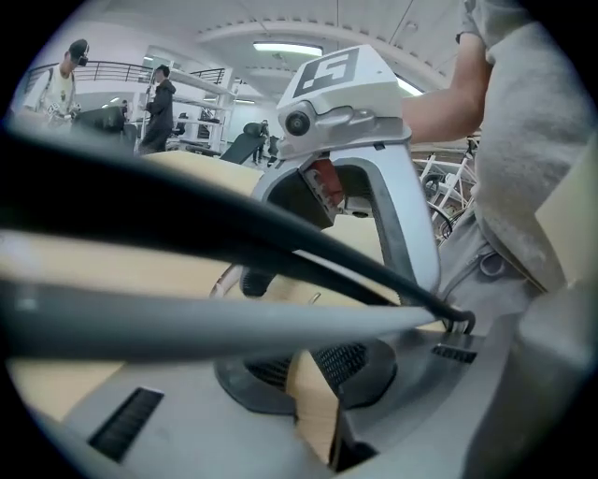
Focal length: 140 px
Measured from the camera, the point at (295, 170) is 11.3 cm away.
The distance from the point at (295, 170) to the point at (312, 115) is 5.1 cm.
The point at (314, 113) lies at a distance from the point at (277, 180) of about 6.7 cm.
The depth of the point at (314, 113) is 9.6 cm.
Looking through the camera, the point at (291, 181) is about 11.8 cm away.
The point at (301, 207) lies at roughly 13.3 cm from the camera.
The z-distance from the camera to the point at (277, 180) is 11.6 cm.
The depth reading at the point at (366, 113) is 8.3 cm.
